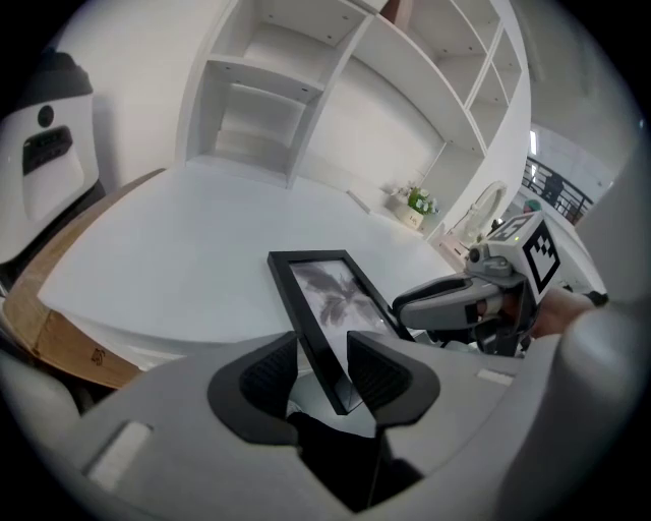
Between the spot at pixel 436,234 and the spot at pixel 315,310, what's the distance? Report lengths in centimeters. Going straight from the spot at pixel 436,234 to the spot at pixel 315,310 covers 139.1 cm.
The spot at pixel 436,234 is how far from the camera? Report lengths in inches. In camera coordinates, the spot at pixel 436,234 has a depth of 44.2 in.
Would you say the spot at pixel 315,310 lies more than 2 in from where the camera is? Yep
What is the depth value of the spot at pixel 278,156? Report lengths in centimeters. From the lens, the spot at pixel 278,156 is about 50.0 cm away.
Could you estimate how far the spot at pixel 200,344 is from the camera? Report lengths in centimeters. The distance from the camera to the spot at pixel 200,344 is 8.5 cm.
